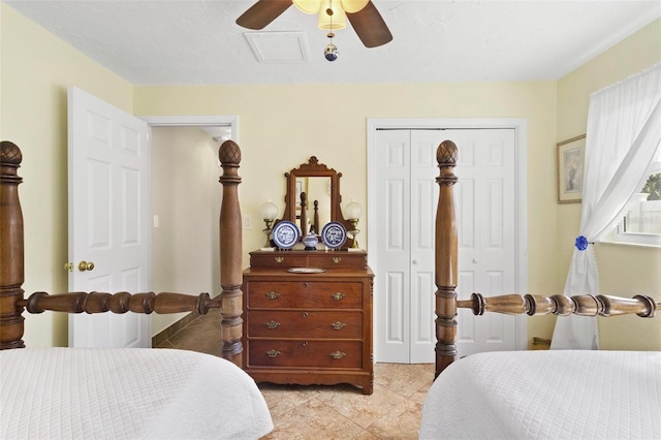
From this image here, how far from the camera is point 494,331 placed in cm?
276

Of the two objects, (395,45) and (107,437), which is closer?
(107,437)

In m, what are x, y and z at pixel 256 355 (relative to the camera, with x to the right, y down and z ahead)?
(-0.55, 1.00, 2.25)

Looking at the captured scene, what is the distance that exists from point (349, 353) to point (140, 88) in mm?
2930

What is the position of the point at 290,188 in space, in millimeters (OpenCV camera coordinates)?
(-355, -281, 2723)

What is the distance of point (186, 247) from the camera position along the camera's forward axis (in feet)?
12.1

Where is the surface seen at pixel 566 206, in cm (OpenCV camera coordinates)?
(199, -12, 257)

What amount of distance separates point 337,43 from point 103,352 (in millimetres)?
2154

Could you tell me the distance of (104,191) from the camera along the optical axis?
7.49ft

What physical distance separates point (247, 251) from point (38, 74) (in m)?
1.83

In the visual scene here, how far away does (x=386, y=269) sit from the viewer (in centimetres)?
276

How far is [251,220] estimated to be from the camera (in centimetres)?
278

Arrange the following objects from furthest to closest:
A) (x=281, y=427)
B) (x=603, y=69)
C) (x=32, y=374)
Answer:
1. (x=603, y=69)
2. (x=281, y=427)
3. (x=32, y=374)

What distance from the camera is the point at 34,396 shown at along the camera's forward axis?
77cm

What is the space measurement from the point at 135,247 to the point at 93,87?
1.30m

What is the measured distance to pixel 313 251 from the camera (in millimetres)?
2490

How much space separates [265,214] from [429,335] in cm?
181

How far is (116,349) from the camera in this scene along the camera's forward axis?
1048 mm

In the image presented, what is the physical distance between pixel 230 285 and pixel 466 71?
2.49 meters

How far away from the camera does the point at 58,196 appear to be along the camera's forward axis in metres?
2.09

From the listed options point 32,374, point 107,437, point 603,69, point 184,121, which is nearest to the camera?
point 107,437

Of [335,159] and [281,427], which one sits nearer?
[281,427]

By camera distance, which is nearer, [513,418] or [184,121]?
[513,418]
